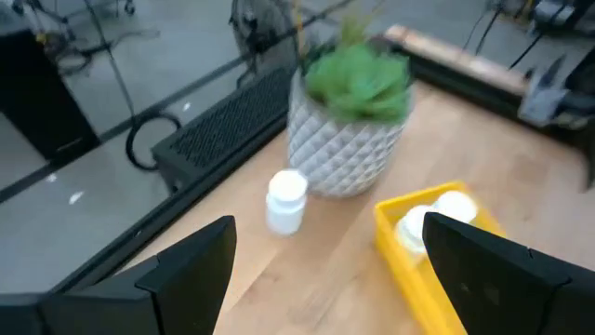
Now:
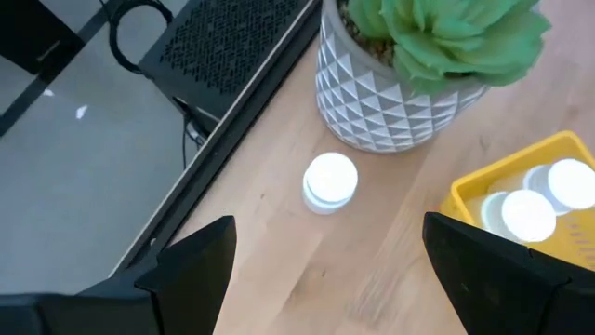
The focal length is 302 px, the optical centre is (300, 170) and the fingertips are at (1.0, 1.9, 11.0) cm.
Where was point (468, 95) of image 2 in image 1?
[390, 129]
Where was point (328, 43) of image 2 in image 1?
[302, 108]
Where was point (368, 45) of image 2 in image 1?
[321, 102]
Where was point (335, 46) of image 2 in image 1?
[307, 107]
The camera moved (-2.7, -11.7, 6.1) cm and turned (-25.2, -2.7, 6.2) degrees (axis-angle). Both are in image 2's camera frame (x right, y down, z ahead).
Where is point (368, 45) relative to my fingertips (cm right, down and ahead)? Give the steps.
Same point in image 1: (321, 102)
Lens distortion: small
Without the rotation = (321, 102) rotated by (25.2, 2.7, -6.2) degrees = (325, -69)
Shift in y = -69 - 45 = -114 px
Pixels from centre = -69 - 170 = -239 px
Depth = (focal length * move down - pixels from centre * move ahead) / shift = (302 * (-11.7) - (-239) * 6.1) / (-114) = (-3533.4 - (-1457.9)) / (-114) = -2075.5 / (-114) = 18.2 cm
Right of the camera = (x - centre x) * depth / focal length = (368 - 300) * 18.2 / 302 = 4.1 cm
Down from the camera = (y - centre y) * depth / focal length = (45 - 170) * 18.2 / 302 = -7.5 cm
Offset = (right, down, depth) - fingertips = (4.1, -7.5, 18.2) - (1.0, 1.9, 11.0) = (3.1, -9.4, 7.2) cm
Would the fingertips close on that exact spot? no
